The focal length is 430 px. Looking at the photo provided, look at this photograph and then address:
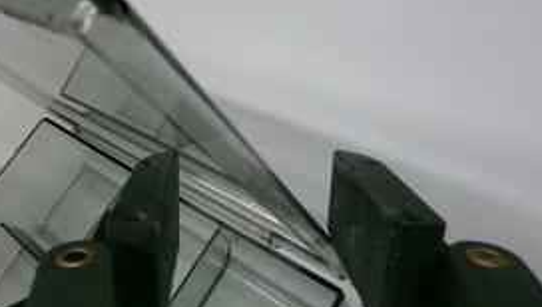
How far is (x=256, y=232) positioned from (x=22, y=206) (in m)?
0.150

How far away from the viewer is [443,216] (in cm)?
18.8

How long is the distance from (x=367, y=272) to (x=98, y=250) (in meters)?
0.049

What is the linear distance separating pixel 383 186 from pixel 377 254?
13mm

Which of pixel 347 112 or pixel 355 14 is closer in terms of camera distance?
pixel 347 112

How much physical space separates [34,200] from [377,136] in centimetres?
19.0

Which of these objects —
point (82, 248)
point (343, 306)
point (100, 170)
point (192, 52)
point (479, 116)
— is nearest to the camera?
point (82, 248)

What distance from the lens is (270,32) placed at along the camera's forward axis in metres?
0.269

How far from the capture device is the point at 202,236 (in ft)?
0.694

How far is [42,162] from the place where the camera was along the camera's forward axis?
230 millimetres

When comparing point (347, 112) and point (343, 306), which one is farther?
point (347, 112)

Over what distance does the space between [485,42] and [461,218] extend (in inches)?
3.62

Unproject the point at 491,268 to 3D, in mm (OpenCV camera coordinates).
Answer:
(33, 17, 70)

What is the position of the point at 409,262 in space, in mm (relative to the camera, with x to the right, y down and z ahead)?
(22, 18, 74)

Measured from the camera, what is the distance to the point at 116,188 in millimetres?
243

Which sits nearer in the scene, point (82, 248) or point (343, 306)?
point (82, 248)

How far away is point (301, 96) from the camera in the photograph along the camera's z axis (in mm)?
239

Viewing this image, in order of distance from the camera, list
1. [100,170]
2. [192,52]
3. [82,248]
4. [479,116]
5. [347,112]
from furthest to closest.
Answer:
1. [192,52]
2. [100,170]
3. [347,112]
4. [479,116]
5. [82,248]

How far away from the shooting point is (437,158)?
7.93 inches

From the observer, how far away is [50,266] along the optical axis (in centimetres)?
6.3

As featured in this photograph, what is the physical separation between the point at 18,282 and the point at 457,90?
0.251 metres

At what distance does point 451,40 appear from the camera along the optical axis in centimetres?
23.0

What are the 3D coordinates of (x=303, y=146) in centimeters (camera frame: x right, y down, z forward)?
(1.6, -0.4, 22.3)
